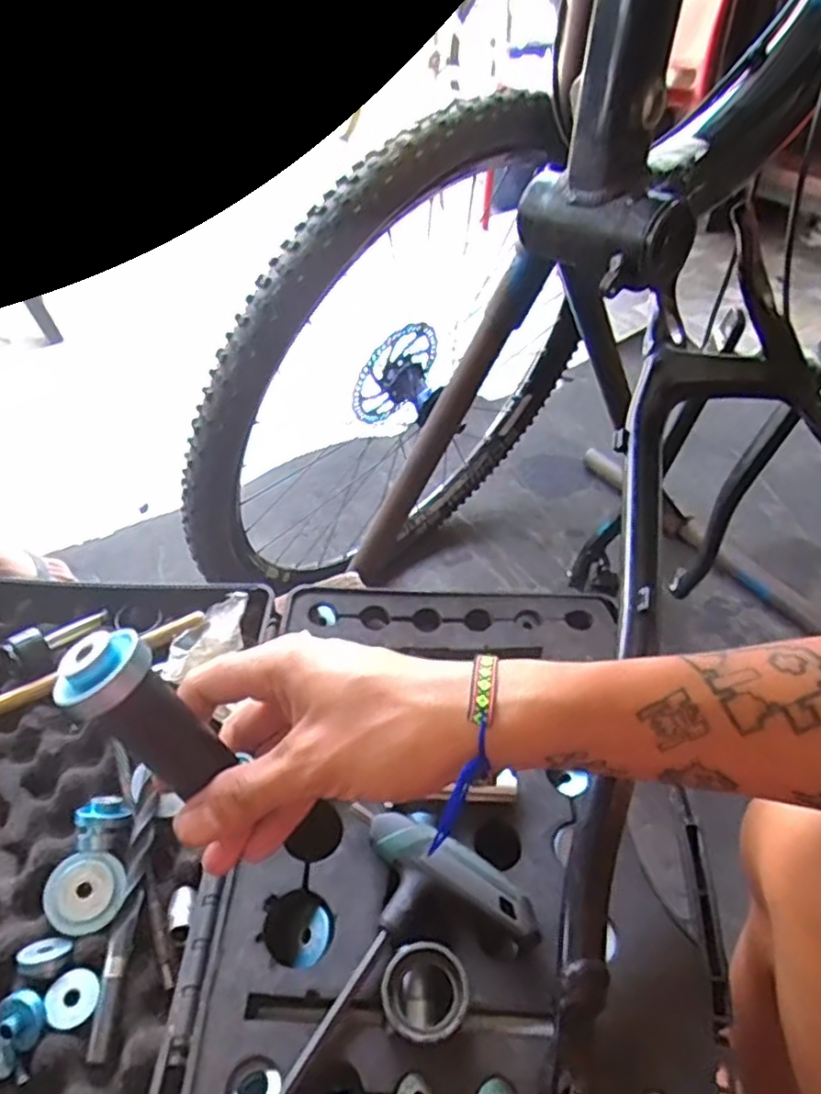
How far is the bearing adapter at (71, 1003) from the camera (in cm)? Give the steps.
Endpoints: (72, 969), (72, 1031)
Real size ≈ 3.1 cm
Apparent size = 1031 − 969 = 62 px
Focal length ≈ 700 px
Distance = focal length × real size / apparent size = 700 × 3.1 / 62 = 35.0 cm
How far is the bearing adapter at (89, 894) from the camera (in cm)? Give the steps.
Endpoints: (83, 852), (83, 937)
Real size ≈ 4.7 cm
Apparent size = 937 − 852 = 85 px
Distance = focal length × real size / apparent size = 700 × 4.7 / 85 = 38.7 cm
